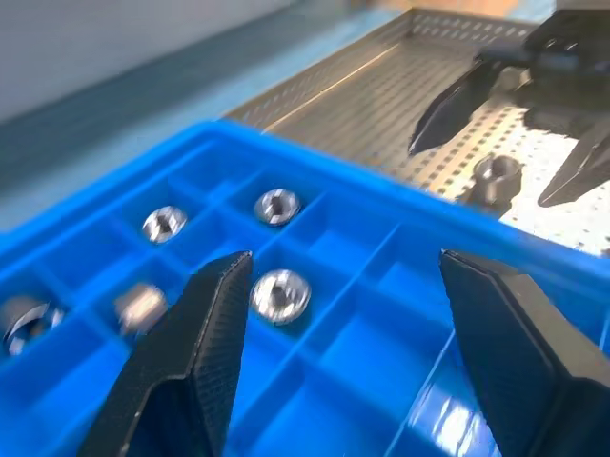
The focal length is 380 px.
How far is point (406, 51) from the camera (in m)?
0.54
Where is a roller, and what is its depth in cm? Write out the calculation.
Location: (279, 294)
Edges: (259, 280), (303, 311)
Size in pixels = √((303 − 259)² + (311 − 280)²) = 54 px
Real size ≈ 3.2 cm
Depth = focal length × real size ÷ size in pixels = 380 × 3.2 ÷ 54 = 22.5 cm
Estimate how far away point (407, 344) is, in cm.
20.1
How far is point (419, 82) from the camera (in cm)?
46.5
